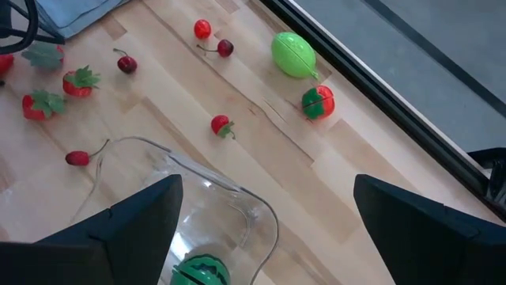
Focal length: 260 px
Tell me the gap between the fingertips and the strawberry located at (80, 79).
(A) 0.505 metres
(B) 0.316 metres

B

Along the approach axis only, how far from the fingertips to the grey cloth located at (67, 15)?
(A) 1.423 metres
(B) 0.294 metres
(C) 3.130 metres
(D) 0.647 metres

B

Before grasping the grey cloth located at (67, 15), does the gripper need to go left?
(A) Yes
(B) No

A

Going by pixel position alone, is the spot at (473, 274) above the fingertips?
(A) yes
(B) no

B

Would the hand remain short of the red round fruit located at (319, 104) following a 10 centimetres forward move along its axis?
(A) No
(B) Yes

B

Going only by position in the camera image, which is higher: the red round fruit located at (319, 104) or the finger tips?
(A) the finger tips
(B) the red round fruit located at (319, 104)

B

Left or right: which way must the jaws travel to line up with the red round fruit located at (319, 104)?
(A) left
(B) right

B

